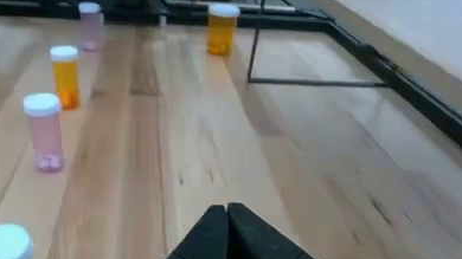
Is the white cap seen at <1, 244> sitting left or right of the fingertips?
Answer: left
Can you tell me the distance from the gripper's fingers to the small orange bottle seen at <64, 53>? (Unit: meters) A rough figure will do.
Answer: 0.32 meters
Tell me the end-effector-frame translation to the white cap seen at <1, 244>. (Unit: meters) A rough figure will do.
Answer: left 0.10 meters, down 0.05 meters, forward 0.06 meters
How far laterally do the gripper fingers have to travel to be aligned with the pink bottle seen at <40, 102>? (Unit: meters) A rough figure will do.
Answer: left 0.12 meters
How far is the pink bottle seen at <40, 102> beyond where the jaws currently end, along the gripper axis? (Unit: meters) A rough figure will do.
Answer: 0.19 meters
